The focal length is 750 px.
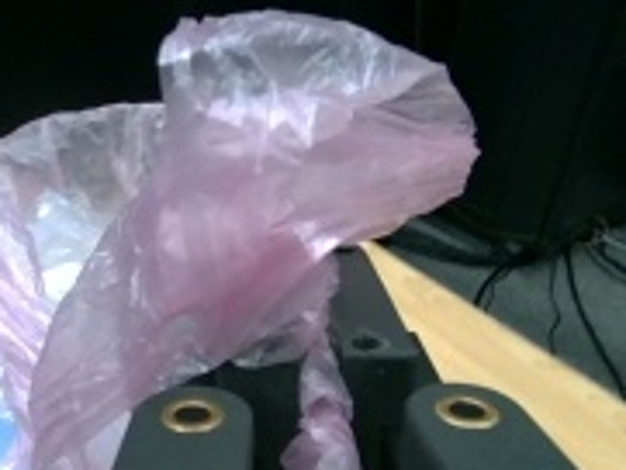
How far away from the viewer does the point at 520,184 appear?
68.64 inches

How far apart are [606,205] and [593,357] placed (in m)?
0.524

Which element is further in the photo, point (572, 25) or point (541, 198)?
point (541, 198)

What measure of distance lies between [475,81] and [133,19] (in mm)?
750

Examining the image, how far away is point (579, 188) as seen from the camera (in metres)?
1.801

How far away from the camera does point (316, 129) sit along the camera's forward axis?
0.325 feet

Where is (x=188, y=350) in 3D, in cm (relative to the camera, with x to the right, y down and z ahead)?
(-1.5, 1.4, 9.0)

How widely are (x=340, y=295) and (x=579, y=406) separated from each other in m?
0.481

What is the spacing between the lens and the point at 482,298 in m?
1.754

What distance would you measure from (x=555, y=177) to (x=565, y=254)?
0.303 metres

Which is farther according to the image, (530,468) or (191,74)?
(191,74)

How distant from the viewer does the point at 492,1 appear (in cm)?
157.4

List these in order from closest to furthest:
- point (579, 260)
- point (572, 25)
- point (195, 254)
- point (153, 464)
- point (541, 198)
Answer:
1. point (153, 464)
2. point (195, 254)
3. point (572, 25)
4. point (541, 198)
5. point (579, 260)

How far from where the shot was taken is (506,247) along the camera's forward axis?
6.088ft

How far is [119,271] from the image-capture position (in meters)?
0.095

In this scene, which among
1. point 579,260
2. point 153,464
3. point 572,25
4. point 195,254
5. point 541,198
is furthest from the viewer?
point 579,260

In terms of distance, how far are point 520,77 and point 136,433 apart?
5.424 ft

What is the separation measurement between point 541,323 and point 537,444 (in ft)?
5.650

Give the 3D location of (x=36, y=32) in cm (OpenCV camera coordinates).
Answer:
(-45.0, -33.0, 118.0)

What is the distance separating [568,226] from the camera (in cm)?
186.9

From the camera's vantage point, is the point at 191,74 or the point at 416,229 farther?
the point at 416,229

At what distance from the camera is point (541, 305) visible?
5.792 ft

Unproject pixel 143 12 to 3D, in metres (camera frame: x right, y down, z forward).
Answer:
(-0.300, -0.393, 1.302)
